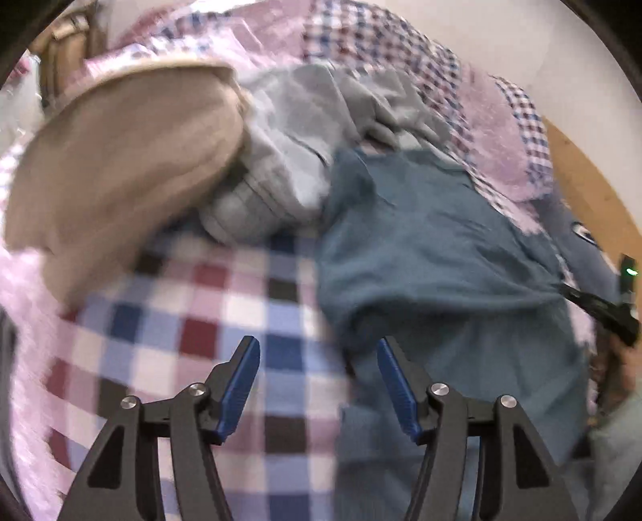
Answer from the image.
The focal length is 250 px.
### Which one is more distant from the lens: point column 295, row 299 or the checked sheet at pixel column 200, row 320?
Point column 295, row 299

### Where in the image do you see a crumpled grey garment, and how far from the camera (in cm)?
column 304, row 132, 24.6 cm

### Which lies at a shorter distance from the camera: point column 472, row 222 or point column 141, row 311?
Point column 141, row 311

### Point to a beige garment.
column 120, row 160

